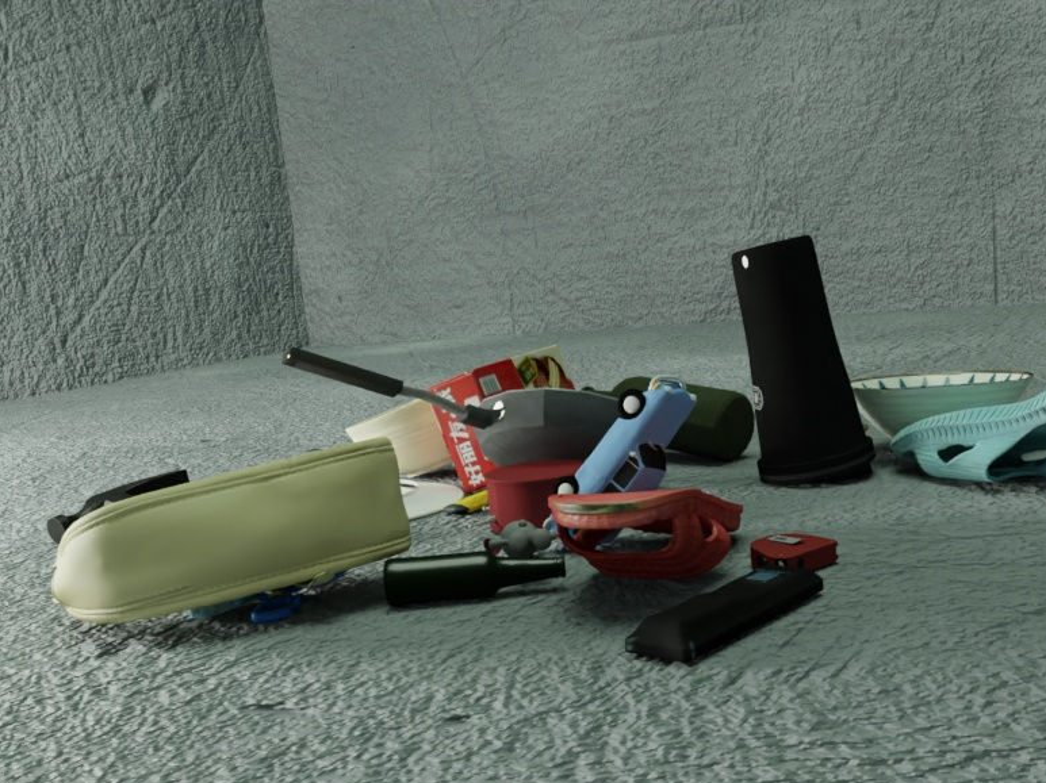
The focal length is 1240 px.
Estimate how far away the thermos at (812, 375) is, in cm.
111.7
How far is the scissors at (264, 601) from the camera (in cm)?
90.2
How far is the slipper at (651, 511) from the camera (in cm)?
85.3
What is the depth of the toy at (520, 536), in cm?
91.0
